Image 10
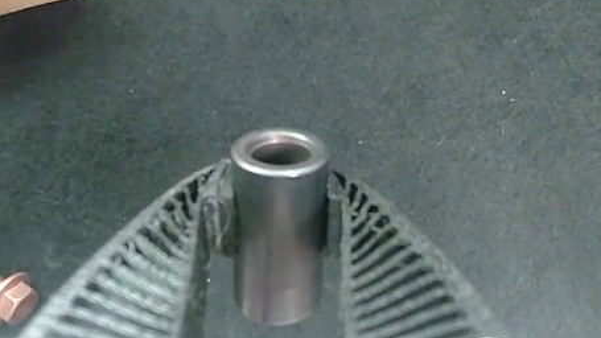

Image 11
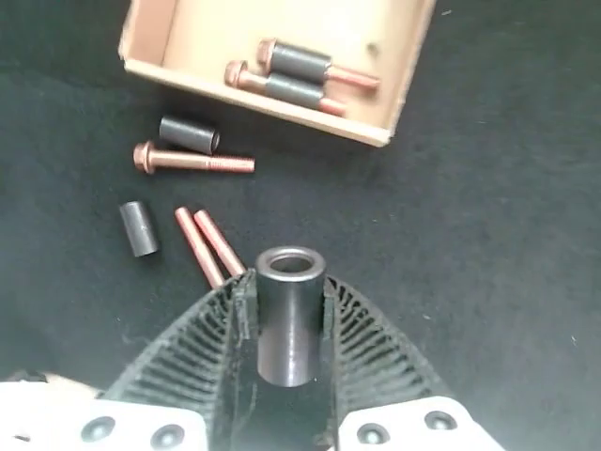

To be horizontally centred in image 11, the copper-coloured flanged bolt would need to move right.
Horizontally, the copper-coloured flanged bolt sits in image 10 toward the left.
